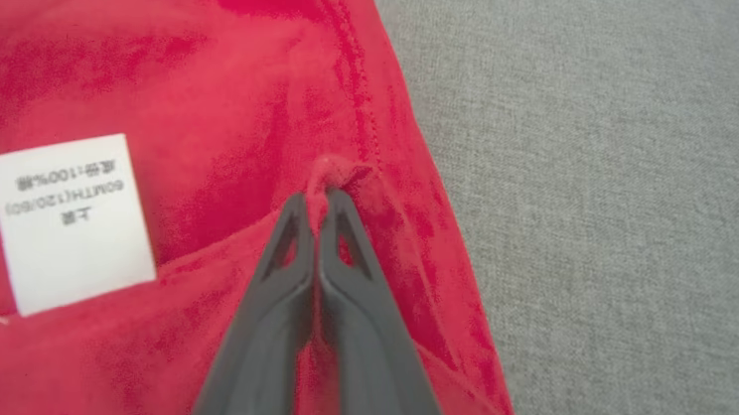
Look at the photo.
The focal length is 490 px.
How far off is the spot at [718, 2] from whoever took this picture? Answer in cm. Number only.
25.3
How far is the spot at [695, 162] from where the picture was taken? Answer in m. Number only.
0.177
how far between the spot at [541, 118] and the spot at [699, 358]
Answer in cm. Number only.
8.9
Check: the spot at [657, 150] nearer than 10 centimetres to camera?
no
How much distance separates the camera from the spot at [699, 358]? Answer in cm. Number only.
13.8
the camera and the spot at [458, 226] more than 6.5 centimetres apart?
yes
